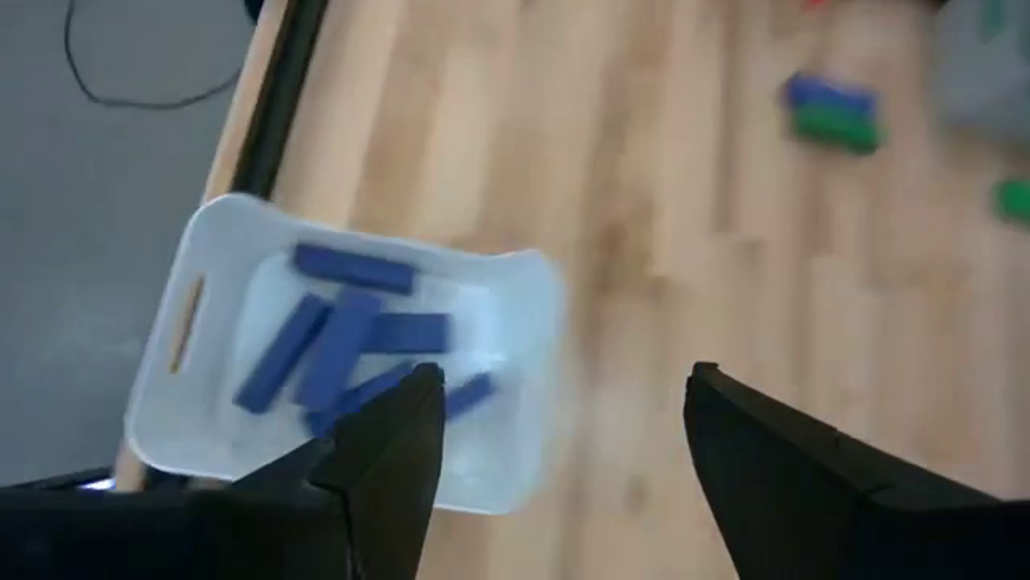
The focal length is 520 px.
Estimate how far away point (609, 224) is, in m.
0.385
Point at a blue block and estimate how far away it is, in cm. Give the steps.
Pixel: (301, 327)
Endpoints: (246, 409), (321, 300)
Size in the image = sqrt((321 - 246)^2 + (409 - 300)^2) = 132 px
Real size ≈ 7.3 cm
Distance from the camera = focal length * real size / size in the image = 520 * 7.3 / 132 = 28.8 cm
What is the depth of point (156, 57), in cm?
121.8
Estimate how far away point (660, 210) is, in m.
0.395
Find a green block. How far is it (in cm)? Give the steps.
Pixel: (824, 123)
Endpoints: (792, 113), (879, 139)
Size in the image = sqrt((879 - 792)^2 + (139 - 113)^2) = 91 px
Real size ≈ 7.6 cm
Distance from the camera = focal length * real size / size in the image = 520 * 7.6 / 91 = 43.4 cm
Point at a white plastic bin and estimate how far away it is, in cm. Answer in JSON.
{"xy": [195, 435], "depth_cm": 26.3}
